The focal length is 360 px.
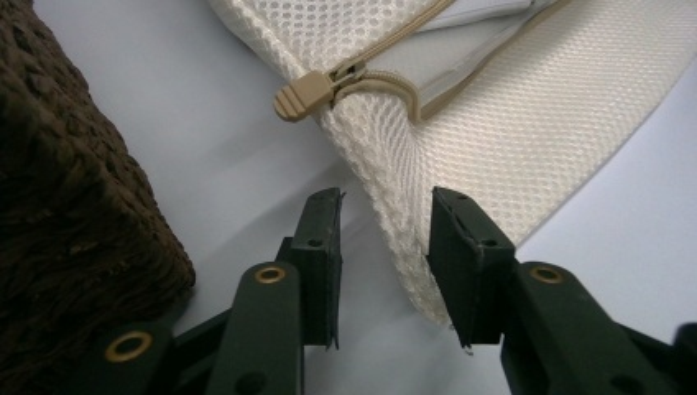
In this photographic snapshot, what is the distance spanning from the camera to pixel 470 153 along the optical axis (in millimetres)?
126

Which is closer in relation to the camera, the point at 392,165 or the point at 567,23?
the point at 392,165

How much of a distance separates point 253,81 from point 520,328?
0.433 feet

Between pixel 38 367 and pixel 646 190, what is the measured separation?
203 millimetres

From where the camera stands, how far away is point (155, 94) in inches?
5.52

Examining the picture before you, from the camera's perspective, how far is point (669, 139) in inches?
6.22

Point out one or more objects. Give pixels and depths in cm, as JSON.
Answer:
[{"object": "tan zipper", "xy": [387, 78], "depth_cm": 11.3}]

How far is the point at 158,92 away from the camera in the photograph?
0.462 feet

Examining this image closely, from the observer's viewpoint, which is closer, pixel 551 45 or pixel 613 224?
pixel 613 224

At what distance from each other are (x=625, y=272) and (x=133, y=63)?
0.675ft

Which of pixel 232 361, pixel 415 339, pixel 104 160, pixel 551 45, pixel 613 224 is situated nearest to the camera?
pixel 232 361

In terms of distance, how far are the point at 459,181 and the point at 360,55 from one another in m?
0.052

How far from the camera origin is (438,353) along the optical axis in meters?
0.104

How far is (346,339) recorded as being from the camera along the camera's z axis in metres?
0.104

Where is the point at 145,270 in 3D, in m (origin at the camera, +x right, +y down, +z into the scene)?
(-0.045, 0.016, 0.079)

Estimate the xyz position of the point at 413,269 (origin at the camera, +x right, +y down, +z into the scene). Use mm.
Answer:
(17, 19, 93)

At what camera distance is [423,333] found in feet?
0.350

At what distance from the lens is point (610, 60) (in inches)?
6.62
